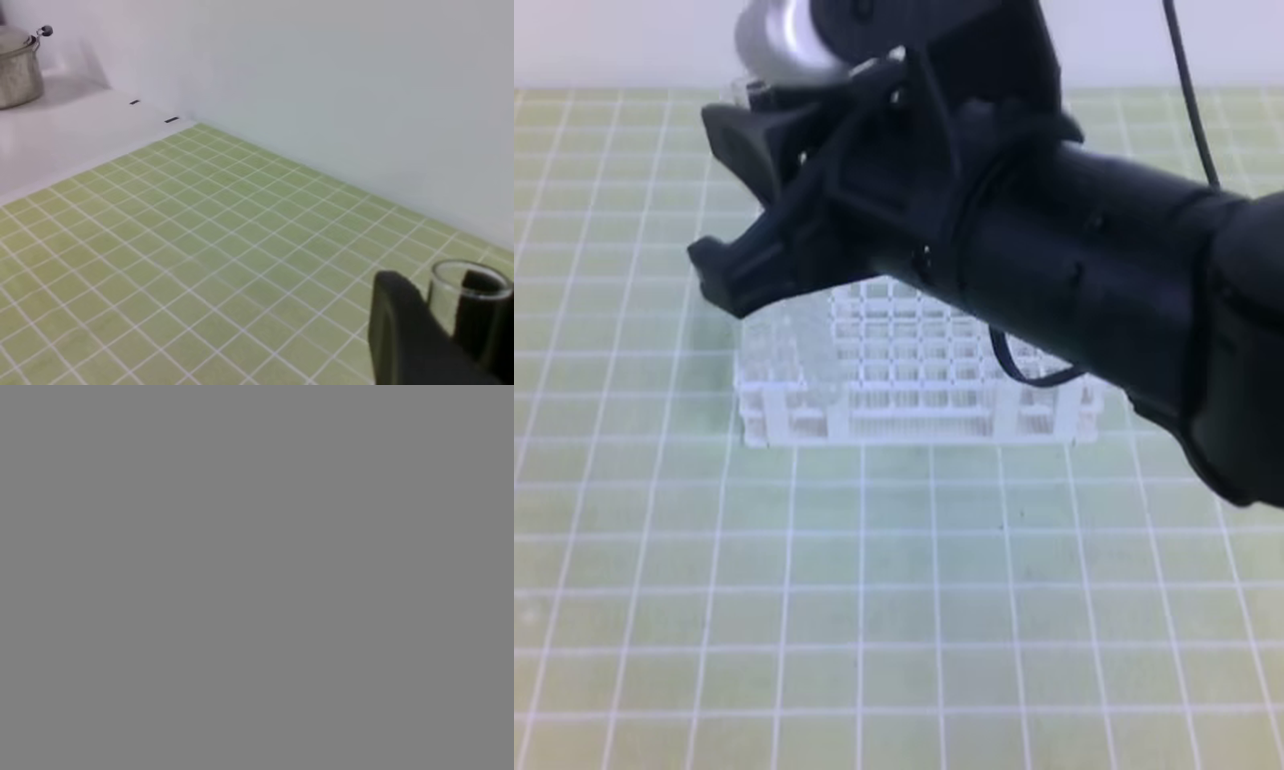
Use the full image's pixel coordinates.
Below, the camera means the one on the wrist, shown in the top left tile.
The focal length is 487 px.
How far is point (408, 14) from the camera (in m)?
0.61
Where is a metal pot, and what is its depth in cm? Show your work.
Pixel: (16, 65)
Edge pixels: (26, 32), (26, 102)
Size in the image = 102 − 32 = 70 px
Physical size ≈ 16.9 cm
Distance = focal length × physical size ÷ size in the image = 487 × 16.9 ÷ 70 = 117.6 cm
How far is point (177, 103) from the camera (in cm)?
105.0
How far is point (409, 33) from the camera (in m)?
0.62
